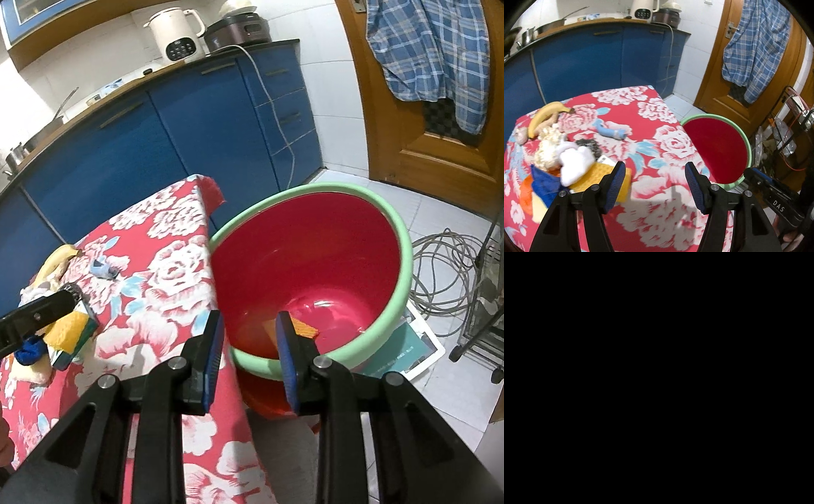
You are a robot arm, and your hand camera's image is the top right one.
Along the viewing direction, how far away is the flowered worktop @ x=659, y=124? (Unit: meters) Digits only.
0.281

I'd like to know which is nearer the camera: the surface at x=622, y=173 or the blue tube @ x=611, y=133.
surface at x=622, y=173

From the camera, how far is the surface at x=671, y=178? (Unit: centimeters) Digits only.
19.7

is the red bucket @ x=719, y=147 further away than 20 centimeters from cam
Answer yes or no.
yes

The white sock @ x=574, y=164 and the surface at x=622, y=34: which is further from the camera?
surface at x=622, y=34

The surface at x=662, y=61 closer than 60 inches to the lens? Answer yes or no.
yes

